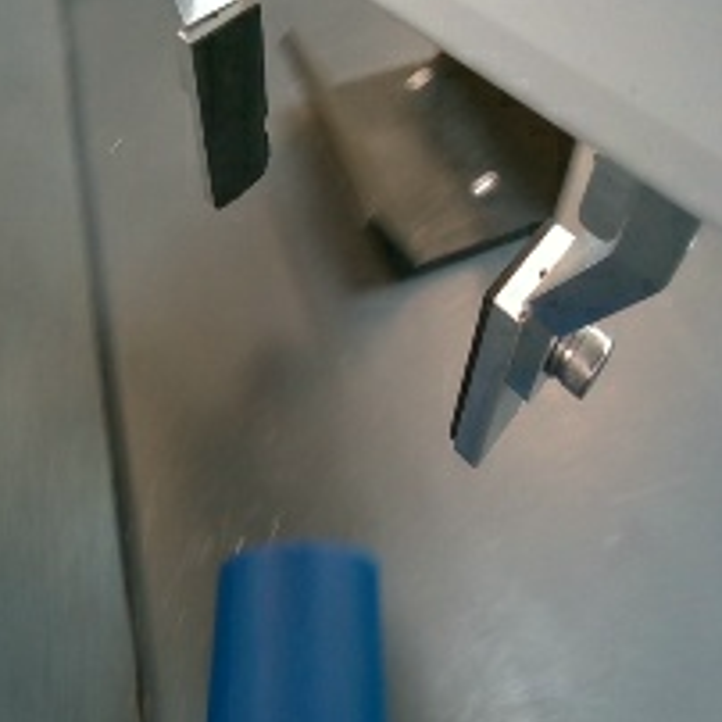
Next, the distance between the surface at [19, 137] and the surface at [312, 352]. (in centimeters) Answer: 16.9 cm
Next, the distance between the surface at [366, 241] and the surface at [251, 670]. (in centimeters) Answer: 17.5 cm
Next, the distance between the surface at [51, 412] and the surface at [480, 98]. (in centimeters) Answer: 25.1 cm
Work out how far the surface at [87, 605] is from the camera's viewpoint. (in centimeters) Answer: 17.0 cm
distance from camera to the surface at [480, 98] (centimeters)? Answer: 32.0 cm
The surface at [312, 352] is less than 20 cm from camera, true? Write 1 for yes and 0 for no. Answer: 0
